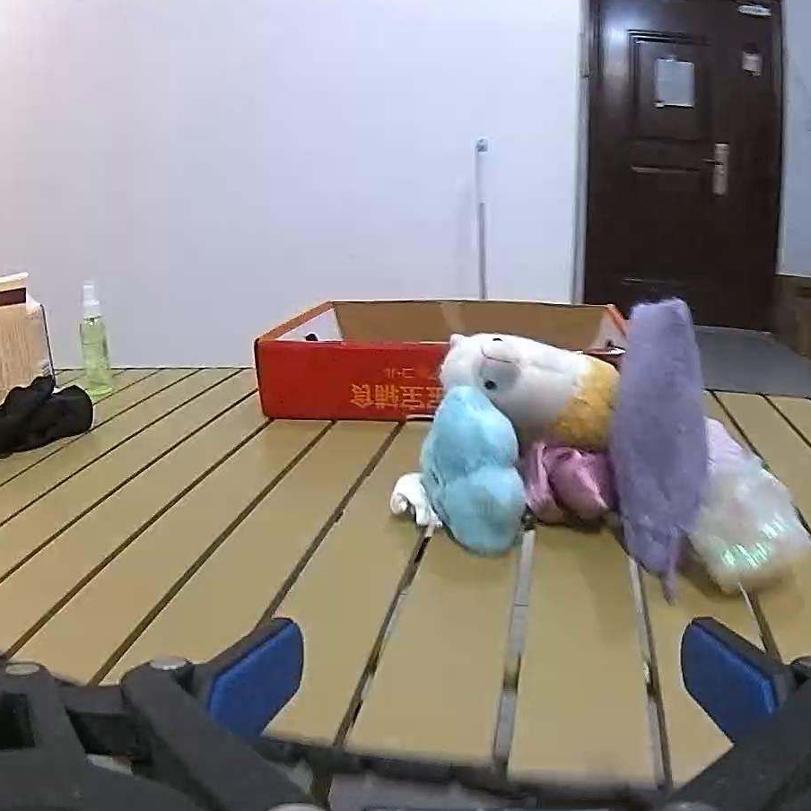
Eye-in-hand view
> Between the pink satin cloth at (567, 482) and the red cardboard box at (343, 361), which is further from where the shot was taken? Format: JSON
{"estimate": "red cardboard box"}
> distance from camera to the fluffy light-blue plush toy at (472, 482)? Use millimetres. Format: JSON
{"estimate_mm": 365}
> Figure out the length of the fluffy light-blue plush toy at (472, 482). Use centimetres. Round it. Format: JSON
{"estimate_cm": 9}
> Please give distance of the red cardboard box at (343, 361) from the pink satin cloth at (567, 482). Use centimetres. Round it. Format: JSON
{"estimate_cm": 27}
